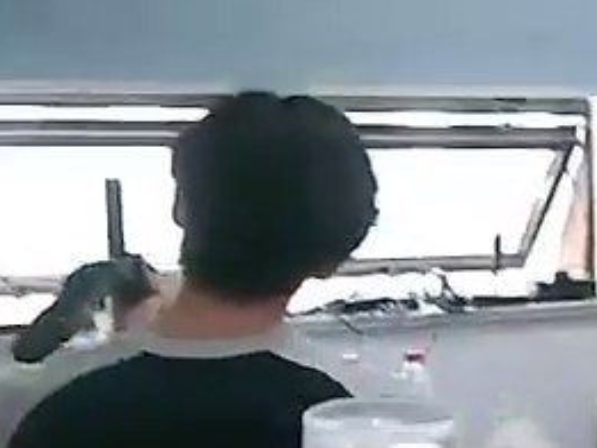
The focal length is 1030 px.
The depth of the surface at (550, 314) is 2.40 metres.
The depth of the surface at (595, 30) is 2.34 metres.
The depth of the surface at (220, 8) is 2.17 metres.
The depth of the surface at (456, 35) is 2.27 metres.
The depth of the surface at (223, 389) is 0.97 metres.
The depth of the surface at (408, 195) is 2.34 metres.
